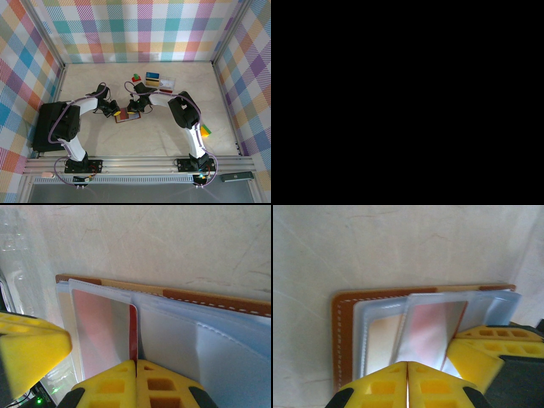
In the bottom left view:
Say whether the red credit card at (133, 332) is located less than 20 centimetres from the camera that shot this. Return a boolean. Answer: True
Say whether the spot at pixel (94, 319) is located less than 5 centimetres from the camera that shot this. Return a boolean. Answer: False
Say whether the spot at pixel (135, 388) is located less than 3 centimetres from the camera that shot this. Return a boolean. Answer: False
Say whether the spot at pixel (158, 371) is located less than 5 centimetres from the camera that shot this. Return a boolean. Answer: False
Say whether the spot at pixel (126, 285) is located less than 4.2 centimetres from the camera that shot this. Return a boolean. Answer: False
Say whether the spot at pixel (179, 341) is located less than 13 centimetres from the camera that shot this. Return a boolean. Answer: True
